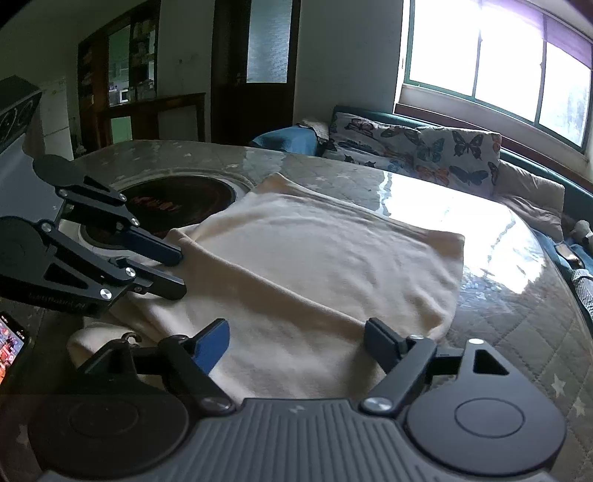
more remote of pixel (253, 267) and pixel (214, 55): pixel (214, 55)
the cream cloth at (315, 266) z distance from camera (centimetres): 24.3
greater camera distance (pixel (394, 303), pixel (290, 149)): pixel (290, 149)
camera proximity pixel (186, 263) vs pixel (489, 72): pixel (186, 263)
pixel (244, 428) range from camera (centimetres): 4.9
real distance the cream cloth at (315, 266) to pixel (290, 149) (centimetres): 120.6
